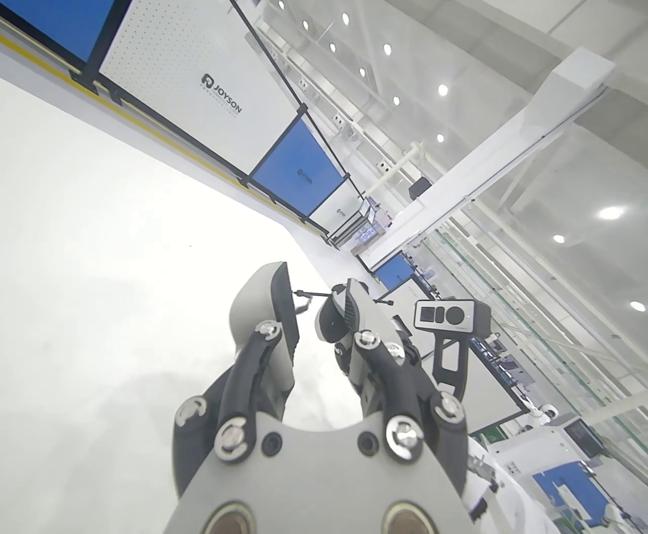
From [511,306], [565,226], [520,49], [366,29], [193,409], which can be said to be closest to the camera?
[193,409]

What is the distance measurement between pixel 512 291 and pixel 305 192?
14.235 feet

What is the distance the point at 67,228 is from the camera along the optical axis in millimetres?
204

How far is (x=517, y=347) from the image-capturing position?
435.8cm

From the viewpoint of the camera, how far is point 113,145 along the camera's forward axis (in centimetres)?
31.8

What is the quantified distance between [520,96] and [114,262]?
3813 mm

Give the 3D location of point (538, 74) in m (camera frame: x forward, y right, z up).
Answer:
(2.135, 2.184, 2.058)

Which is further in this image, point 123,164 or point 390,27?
point 390,27

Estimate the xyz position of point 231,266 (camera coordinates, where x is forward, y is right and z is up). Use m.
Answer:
(0.376, -0.141, 0.023)

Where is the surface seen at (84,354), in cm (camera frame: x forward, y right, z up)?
(16.1, -16.9, -5.2)

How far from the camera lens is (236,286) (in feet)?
1.164

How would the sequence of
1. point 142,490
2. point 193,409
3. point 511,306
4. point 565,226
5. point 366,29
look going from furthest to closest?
1. point 511,306
2. point 366,29
3. point 565,226
4. point 142,490
5. point 193,409

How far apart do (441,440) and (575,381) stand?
611.4 centimetres

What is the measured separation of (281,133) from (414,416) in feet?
8.471

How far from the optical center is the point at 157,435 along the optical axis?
0.539 ft

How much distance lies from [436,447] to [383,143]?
535.7cm

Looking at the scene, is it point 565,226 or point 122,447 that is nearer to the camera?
point 122,447

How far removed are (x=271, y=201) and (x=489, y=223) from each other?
3798 mm

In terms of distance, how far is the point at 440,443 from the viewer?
0.061 meters

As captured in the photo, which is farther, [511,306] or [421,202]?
[511,306]

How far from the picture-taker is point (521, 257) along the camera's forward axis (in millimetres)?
3998

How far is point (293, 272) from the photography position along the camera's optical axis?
54.7cm

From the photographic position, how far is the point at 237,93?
174.7 cm
